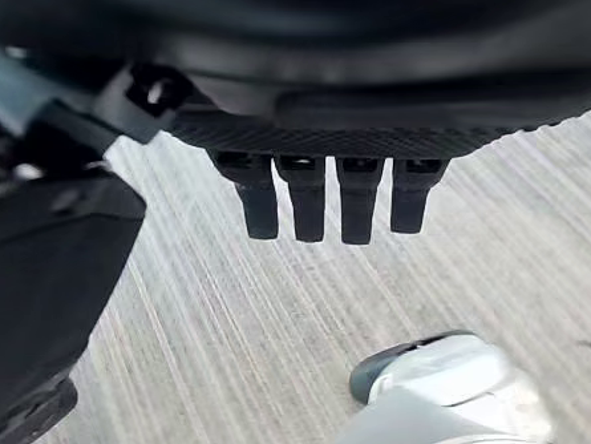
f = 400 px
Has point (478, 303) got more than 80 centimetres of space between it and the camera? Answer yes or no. no
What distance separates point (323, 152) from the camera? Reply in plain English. The distance between the lens and point (323, 152) is 9.5 centimetres.
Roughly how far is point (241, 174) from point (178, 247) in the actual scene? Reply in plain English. The distance from point (241, 174) to point (178, 247) is 70.9 centimetres.
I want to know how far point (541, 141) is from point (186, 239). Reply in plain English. The distance from point (541, 141) to point (186, 239) is 67.9 centimetres.
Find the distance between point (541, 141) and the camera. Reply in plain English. The distance between the lens and point (541, 141) is 65.9 centimetres.
